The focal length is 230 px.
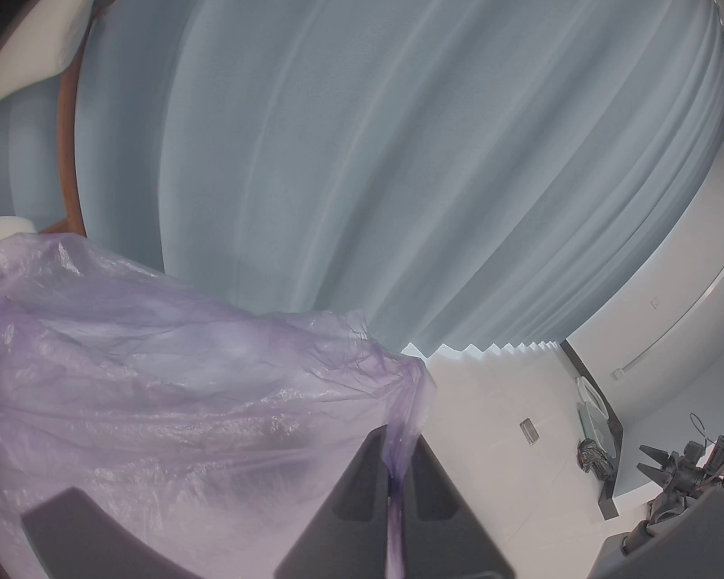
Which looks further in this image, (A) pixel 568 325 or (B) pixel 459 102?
(A) pixel 568 325

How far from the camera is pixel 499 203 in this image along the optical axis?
16.49 inches

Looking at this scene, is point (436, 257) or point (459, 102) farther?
point (436, 257)

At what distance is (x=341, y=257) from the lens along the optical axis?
47.7 centimetres

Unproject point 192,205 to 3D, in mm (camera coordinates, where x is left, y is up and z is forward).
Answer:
(226, 114, 269)

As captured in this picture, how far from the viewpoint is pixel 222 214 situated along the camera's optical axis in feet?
1.079

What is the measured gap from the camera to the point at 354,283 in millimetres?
492

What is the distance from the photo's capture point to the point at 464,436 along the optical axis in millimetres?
670

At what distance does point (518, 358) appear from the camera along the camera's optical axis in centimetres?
120.3

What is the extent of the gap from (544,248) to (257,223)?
29.67 inches

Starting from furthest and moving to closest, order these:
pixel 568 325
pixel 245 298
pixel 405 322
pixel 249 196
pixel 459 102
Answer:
pixel 568 325 > pixel 405 322 > pixel 245 298 > pixel 249 196 > pixel 459 102

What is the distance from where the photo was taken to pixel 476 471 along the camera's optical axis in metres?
0.573

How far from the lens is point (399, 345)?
0.676 metres

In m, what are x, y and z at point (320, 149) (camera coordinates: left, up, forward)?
(0.055, 0.174, 0.270)

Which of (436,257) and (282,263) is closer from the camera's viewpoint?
(282,263)

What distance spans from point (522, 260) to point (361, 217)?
476 mm

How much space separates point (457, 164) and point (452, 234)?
0.652 ft

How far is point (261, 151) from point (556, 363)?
2160mm

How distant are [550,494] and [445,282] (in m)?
1.034

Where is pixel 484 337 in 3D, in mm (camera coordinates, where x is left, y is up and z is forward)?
(-543, -211, 935)

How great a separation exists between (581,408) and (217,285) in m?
2.150

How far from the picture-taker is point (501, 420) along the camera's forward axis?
0.785m

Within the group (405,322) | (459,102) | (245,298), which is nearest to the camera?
(459,102)
